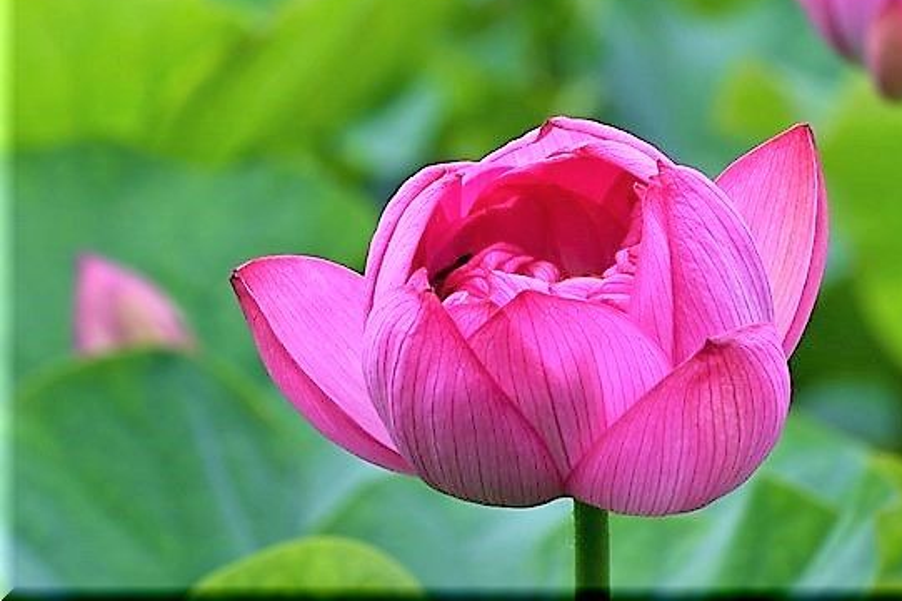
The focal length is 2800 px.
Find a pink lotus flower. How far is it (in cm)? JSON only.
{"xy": [559, 323], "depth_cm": 72.2}
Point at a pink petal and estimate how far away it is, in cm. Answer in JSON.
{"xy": [784, 221], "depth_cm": 77.7}
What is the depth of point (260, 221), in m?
1.421
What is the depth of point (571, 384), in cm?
72.5
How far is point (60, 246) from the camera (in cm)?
141.0
